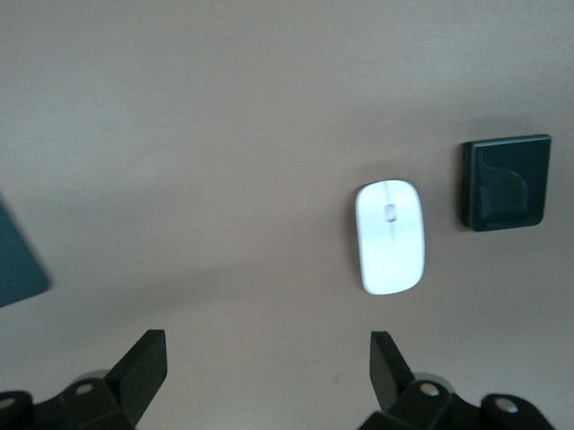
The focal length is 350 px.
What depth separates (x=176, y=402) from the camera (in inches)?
14.77

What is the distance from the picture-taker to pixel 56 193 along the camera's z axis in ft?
1.013

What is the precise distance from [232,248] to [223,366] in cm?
13.4

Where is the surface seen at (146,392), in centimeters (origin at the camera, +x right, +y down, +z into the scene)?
(-5.4, 6.6, 13.1)

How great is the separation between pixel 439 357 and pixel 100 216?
37.5 centimetres

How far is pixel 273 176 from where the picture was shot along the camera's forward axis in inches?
12.37

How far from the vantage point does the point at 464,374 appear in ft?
1.258

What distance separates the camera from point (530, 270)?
0.352 meters

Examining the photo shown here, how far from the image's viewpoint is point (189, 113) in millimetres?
296

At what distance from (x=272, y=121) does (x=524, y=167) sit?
0.229 metres

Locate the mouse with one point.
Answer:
(390, 236)

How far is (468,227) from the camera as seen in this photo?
326 mm

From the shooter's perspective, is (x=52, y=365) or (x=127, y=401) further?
(x=52, y=365)

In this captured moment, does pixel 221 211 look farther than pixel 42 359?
No

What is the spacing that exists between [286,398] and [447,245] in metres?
0.238

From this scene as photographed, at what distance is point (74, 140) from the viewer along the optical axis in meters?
0.297

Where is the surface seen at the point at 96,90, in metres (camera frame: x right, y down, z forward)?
(-0.161, -0.108, 0.288)

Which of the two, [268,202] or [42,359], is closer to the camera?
[268,202]
